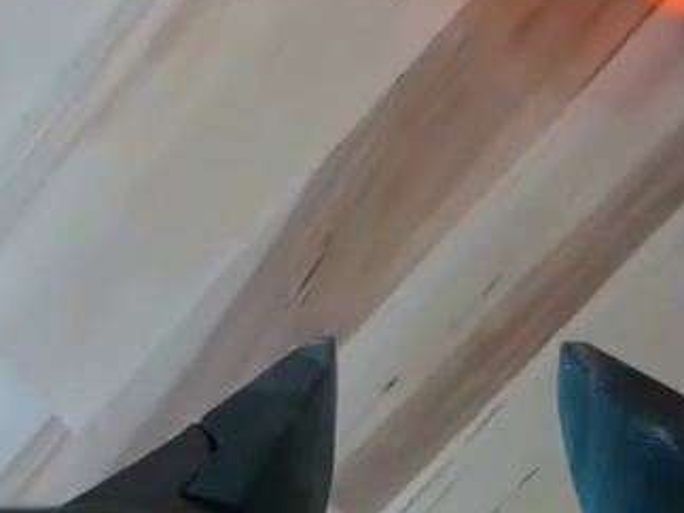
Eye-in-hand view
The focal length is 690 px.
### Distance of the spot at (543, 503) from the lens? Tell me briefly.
20.3 cm from the camera.

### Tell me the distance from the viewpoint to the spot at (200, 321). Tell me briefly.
The spot at (200, 321) sits about 22.7 cm away.

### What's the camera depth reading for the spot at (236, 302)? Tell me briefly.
22.4 cm from the camera.

